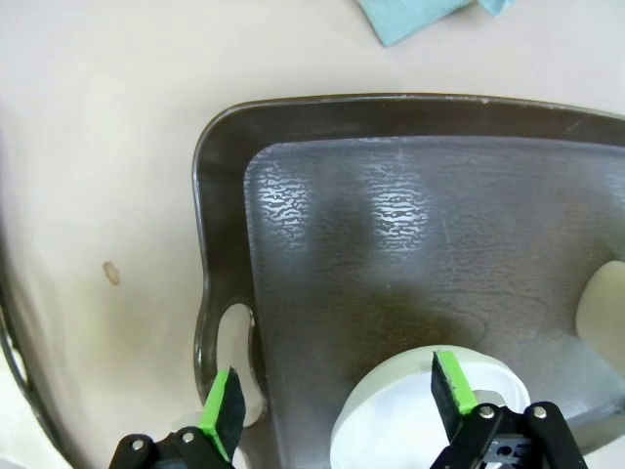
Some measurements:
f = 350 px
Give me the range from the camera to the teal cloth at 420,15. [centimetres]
16.1 cm
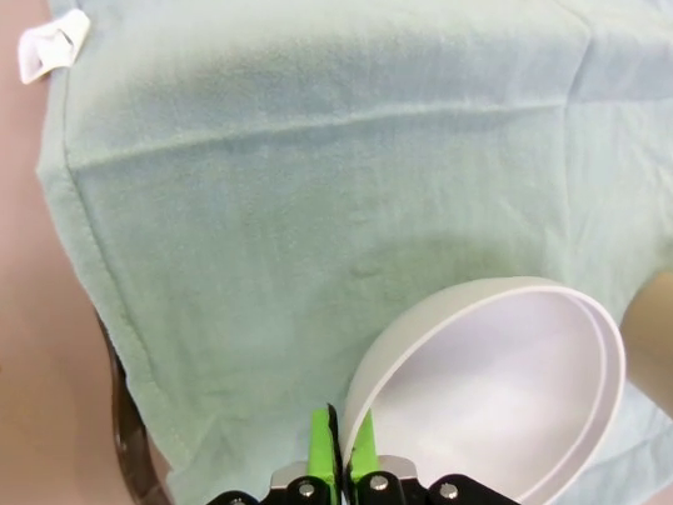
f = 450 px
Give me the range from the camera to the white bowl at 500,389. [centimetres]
16.6 cm
